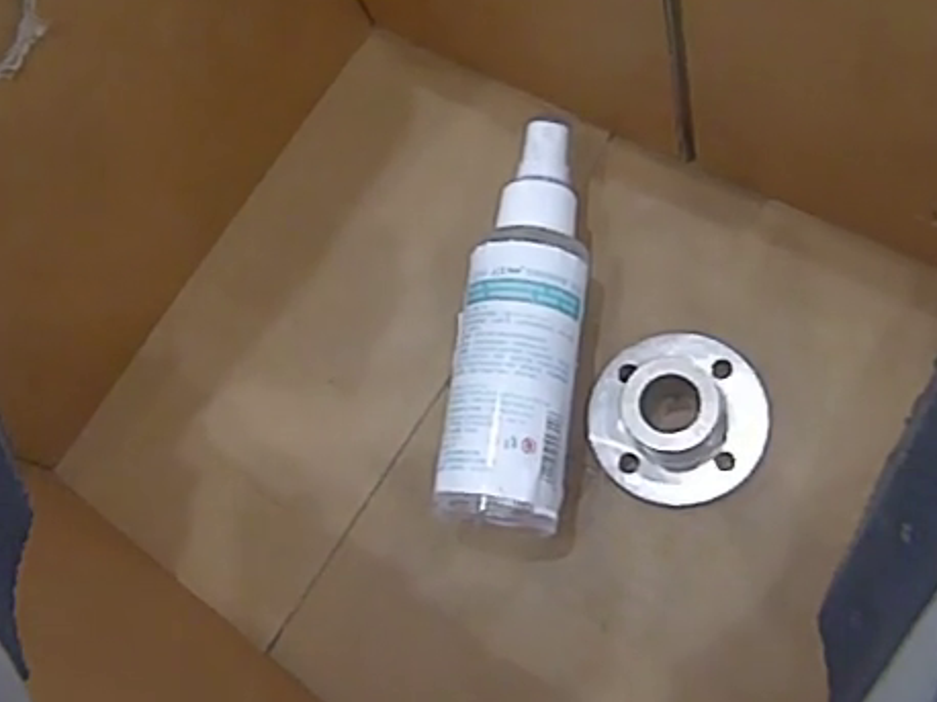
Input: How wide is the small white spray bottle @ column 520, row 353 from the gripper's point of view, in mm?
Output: 39 millimetres.
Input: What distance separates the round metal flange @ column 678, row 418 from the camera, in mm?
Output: 316 millimetres.
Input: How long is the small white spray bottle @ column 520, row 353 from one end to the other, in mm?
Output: 138 millimetres.
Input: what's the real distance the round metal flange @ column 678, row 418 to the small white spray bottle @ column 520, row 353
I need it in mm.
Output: 58 millimetres.
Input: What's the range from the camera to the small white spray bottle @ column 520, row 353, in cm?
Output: 30.3 centimetres.
